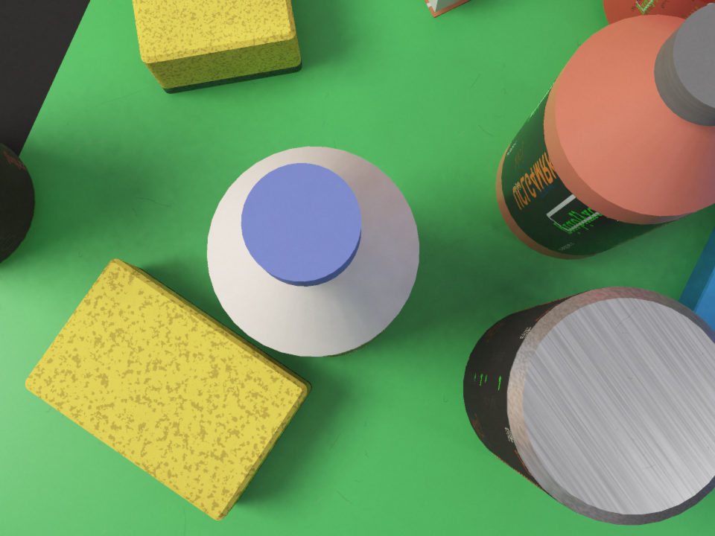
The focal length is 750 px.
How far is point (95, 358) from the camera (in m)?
0.310
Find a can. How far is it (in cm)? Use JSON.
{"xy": [601, 402], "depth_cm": 23.2}
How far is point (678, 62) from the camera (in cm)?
19.8
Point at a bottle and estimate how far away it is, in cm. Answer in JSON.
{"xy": [312, 249], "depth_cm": 18.6}
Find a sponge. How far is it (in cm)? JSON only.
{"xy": [169, 387], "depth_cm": 30.8}
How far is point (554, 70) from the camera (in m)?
0.359
